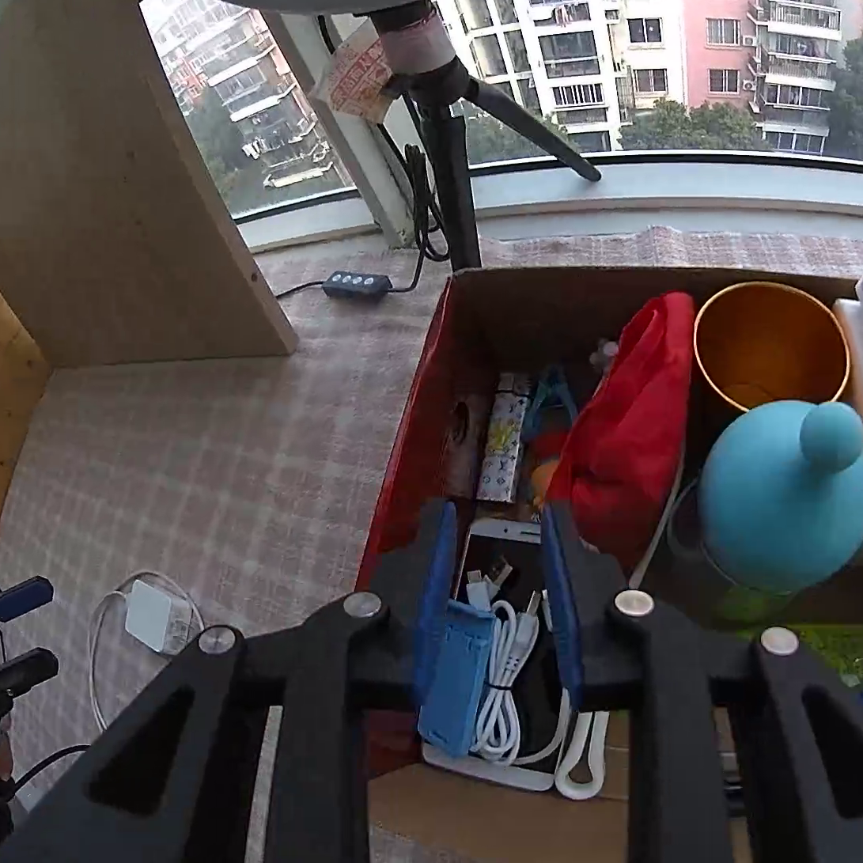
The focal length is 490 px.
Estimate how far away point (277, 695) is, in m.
0.061
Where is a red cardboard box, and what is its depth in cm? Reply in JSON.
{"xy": [410, 411], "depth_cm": 19.7}
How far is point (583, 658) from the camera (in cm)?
6.9
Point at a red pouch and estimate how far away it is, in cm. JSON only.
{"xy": [626, 428], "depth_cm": 15.2}
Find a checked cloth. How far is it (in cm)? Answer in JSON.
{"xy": [195, 443], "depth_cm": 34.3}
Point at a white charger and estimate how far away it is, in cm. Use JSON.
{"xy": [159, 617], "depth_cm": 24.7}
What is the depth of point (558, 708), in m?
0.187
